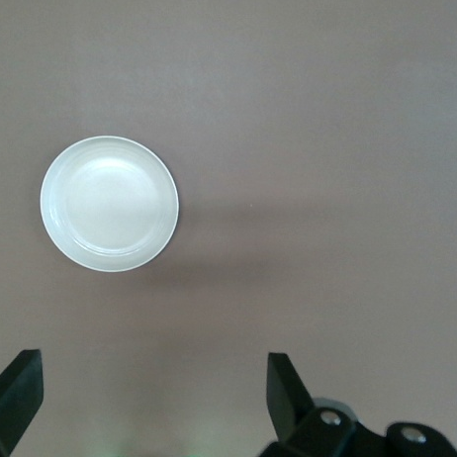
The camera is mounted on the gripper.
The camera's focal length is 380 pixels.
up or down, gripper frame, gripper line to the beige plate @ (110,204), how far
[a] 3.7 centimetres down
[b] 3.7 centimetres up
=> [b] 3.7 centimetres up
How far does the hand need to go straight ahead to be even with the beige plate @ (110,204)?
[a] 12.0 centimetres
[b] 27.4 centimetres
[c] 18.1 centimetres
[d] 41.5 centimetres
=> [d] 41.5 centimetres
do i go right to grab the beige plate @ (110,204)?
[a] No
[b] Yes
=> [a] No
